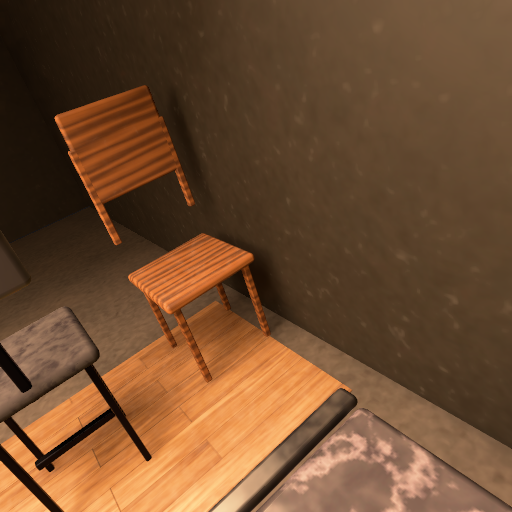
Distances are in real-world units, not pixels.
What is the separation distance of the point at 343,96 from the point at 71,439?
5.465 feet

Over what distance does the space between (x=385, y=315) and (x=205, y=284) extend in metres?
0.784

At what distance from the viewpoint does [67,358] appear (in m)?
1.358

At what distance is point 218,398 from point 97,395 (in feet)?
2.362

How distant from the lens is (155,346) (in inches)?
92.95

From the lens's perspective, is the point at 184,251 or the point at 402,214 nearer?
the point at 402,214

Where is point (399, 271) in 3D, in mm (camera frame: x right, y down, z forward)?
(491, 53, 1355)

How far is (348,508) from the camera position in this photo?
1.620ft

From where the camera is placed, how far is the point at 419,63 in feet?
3.113

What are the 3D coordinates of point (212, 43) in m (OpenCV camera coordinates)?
(-0.168, -0.819, 1.527)

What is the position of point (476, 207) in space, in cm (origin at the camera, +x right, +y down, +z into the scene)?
(56.8, -12.5, 101.9)

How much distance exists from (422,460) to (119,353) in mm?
2181

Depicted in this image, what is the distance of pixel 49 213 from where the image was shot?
5.109 m

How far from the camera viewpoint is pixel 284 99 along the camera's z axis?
1.372 meters

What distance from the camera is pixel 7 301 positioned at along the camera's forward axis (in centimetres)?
346.4

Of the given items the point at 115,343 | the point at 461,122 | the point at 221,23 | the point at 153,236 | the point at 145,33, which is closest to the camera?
the point at 461,122

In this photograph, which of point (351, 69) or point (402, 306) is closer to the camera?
point (351, 69)

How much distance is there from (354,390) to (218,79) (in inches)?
56.56

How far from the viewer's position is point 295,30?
1187 millimetres

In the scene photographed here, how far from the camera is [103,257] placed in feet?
12.235

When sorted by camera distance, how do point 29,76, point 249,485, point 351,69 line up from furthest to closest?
point 29,76
point 351,69
point 249,485

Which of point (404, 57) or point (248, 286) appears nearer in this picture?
point (404, 57)

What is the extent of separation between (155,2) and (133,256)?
2.271 metres
